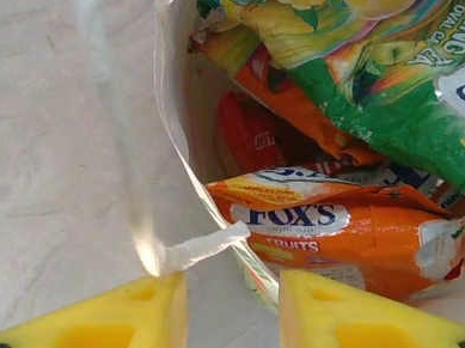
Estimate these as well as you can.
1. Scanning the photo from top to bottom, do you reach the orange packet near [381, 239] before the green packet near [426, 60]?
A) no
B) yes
A
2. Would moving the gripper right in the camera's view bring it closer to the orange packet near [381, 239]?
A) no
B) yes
B
